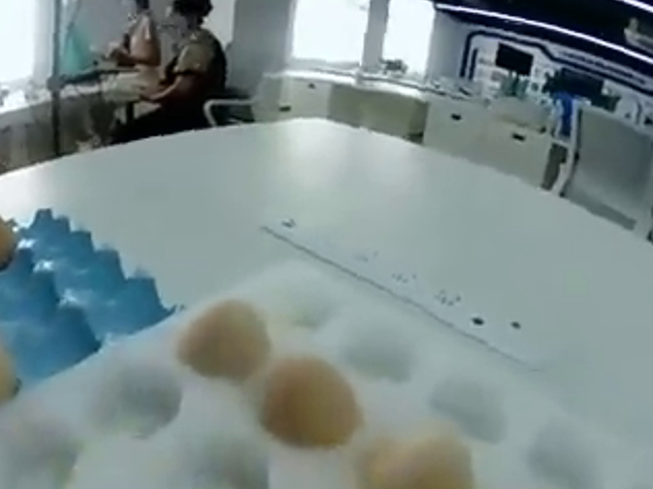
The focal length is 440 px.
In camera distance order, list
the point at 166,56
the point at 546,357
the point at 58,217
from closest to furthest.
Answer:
1. the point at 546,357
2. the point at 58,217
3. the point at 166,56

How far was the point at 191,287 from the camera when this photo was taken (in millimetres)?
297

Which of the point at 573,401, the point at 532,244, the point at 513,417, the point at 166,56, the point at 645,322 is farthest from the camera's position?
the point at 166,56

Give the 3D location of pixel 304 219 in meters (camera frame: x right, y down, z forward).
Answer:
(-0.022, -0.025, 0.436)

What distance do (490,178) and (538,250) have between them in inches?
13.00

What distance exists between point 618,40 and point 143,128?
673.3 centimetres

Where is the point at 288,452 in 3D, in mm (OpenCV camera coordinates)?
(-14, 74, 142)

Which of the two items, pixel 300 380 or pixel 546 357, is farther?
pixel 546 357

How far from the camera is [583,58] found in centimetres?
595.8

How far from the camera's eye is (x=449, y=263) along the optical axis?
388mm

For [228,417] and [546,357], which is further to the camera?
[546,357]

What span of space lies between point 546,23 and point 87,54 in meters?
6.761

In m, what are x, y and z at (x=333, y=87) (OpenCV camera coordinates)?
(0.048, -1.152, 3.015)

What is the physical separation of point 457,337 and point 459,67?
25.096ft

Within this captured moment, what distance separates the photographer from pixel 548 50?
623.3 cm

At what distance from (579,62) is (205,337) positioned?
26.165ft

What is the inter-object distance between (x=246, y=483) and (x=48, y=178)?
57.9 cm

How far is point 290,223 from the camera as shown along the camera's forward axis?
1.389 ft

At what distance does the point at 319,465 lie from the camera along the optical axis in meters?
0.138

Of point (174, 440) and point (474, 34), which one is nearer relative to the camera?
point (174, 440)

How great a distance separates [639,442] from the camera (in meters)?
0.201

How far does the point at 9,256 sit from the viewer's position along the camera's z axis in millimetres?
248

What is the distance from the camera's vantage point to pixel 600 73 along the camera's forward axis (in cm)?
593.5
